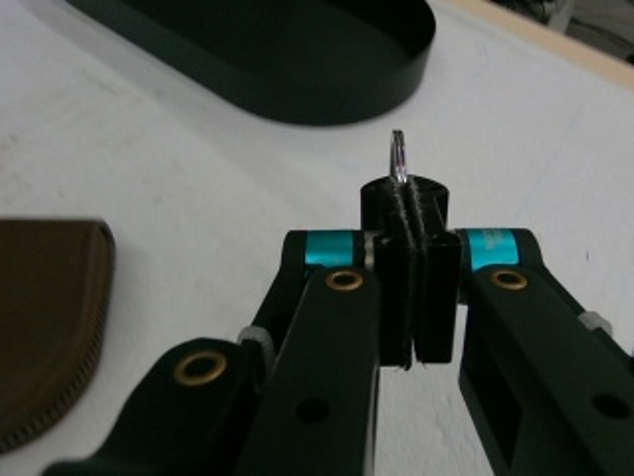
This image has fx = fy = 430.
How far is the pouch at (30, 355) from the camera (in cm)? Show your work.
Real size ≈ 7.8 cm
Opposite edges: (30, 221), (30, 439)
Size in the image = 439 - 221 = 218 px
Depth = focal length × real size / size in the image = 430 × 7.8 / 218 = 15.4 cm
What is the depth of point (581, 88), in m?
0.309
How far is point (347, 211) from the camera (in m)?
0.220
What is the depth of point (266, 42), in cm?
29.2
